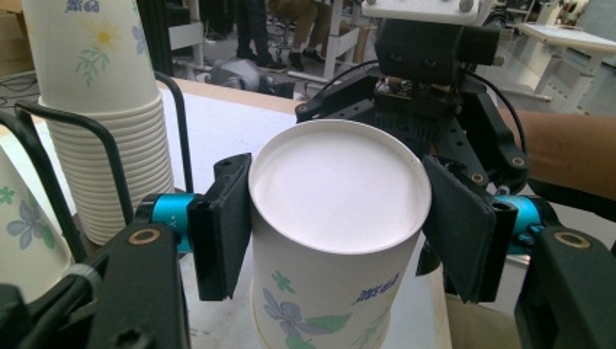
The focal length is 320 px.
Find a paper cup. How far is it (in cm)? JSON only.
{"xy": [339, 178], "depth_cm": 9.9}
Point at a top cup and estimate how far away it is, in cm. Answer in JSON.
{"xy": [95, 73], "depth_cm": 18.2}
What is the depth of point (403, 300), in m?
0.247
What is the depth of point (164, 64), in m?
1.329
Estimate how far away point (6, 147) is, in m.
0.362
